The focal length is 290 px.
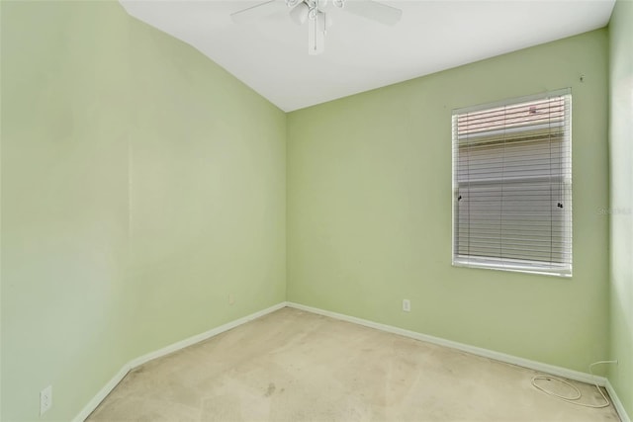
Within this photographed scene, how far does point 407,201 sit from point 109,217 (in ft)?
8.22

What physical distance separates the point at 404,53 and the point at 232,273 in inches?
104

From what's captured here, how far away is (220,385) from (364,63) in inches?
112

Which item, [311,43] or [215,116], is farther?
[215,116]

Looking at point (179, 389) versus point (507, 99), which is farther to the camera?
point (507, 99)

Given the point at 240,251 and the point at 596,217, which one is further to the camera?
the point at 240,251

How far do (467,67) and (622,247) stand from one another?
5.78ft

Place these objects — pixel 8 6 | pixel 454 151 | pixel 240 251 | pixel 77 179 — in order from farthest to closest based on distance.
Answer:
pixel 240 251 → pixel 454 151 → pixel 77 179 → pixel 8 6

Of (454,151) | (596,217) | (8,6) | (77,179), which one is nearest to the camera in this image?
(8,6)

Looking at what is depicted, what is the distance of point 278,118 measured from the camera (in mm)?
3676

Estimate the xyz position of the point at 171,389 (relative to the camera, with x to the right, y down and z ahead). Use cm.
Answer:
(-99, 123, 196)

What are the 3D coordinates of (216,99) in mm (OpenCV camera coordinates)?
(-1009, -1123, 2879)

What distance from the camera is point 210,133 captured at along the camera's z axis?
9.26 ft

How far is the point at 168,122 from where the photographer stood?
2.47 meters

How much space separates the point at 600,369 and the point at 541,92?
206 cm

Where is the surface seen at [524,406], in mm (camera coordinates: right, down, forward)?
(1319, 1240, 1814)

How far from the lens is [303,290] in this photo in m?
3.64

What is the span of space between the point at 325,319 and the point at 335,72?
265cm

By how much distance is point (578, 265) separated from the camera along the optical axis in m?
2.08

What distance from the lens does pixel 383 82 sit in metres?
2.91

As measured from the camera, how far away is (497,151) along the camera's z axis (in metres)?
2.42

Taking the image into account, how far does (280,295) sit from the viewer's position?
370 cm

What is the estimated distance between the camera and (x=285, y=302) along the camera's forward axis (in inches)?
149
